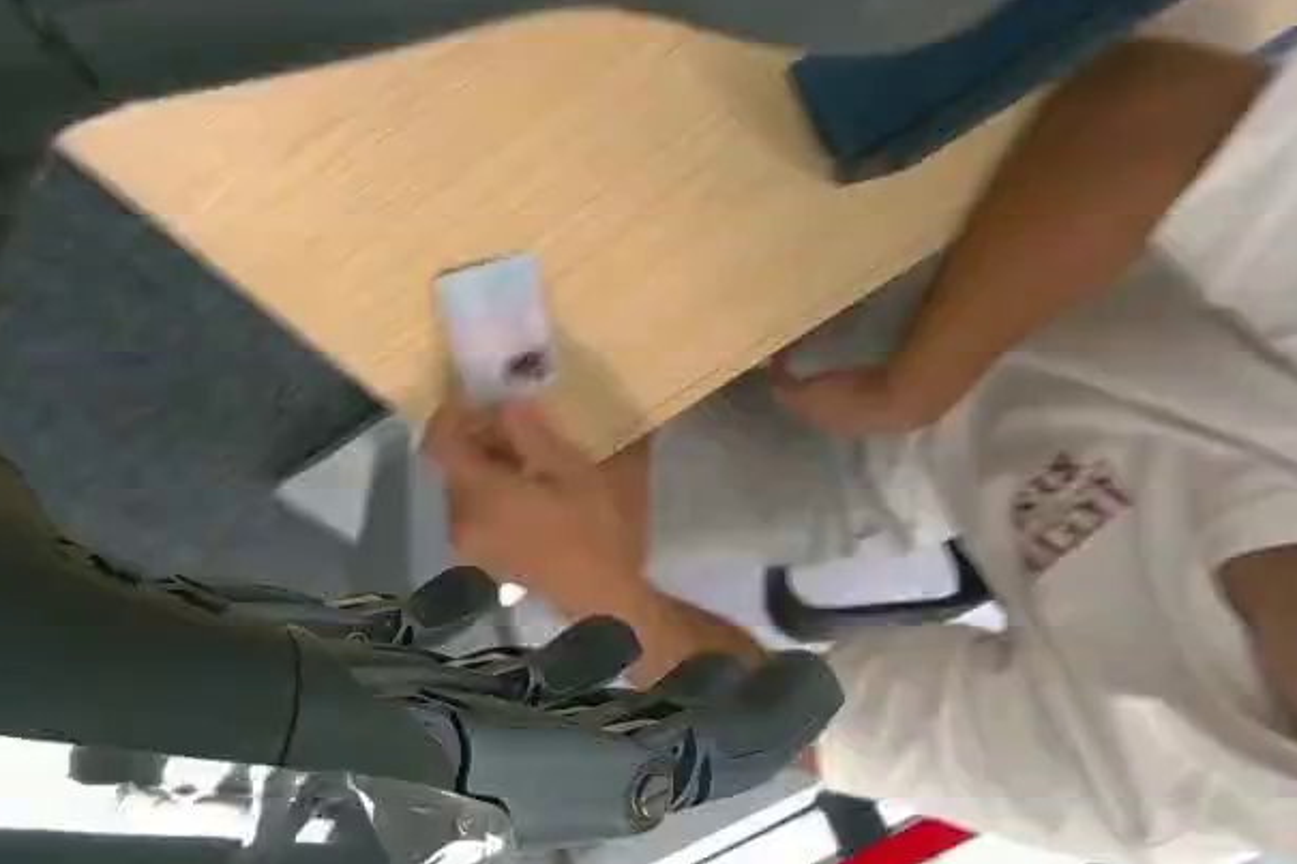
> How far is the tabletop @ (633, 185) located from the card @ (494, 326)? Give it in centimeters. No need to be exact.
11 cm
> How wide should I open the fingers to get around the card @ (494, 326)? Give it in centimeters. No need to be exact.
6 cm
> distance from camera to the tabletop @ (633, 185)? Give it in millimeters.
481 mm
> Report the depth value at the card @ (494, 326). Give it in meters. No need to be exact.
0.52 m
